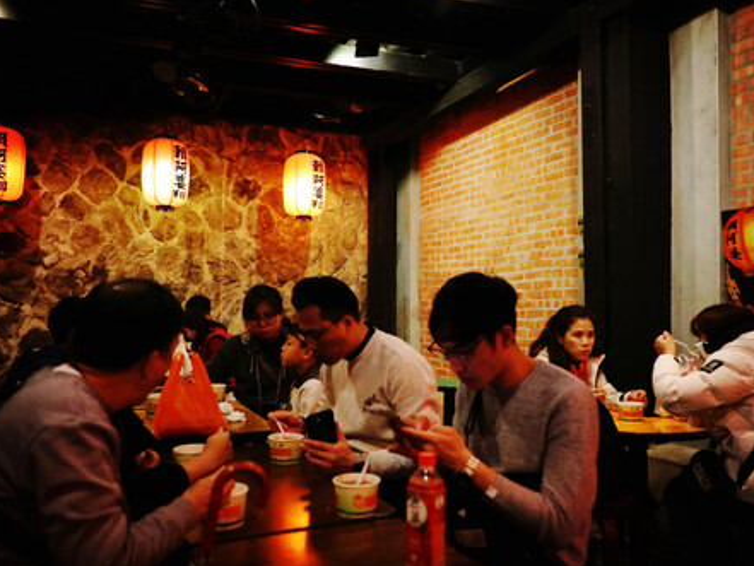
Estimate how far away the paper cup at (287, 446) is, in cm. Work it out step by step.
Edges: (268, 448), (302, 448)
Physical size ≈ 15.0 cm
Apparent size = 302 − 268 = 34 px
Focal length ≈ 620 px
Distance from the camera = focal length × physical size ÷ apparent size = 620 × 15.0 ÷ 34 = 273.5 cm
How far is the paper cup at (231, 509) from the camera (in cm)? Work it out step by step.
Edges: (237, 481), (229, 530)
Physical size ≈ 15.1 cm
Apparent size = √((237 − 229)² + (530 − 481)²) = 50 px
Distance from the camera = focal length × physical size ÷ apparent size = 620 × 15.1 ÷ 50 = 187.2 cm
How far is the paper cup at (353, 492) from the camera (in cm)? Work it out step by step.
Edges: (332, 481), (380, 481)
Physical size ≈ 15.6 cm
Apparent size = 380 − 332 = 48 px
Distance from the camera = focal length × physical size ÷ apparent size = 620 × 15.6 ÷ 48 = 201.5 cm
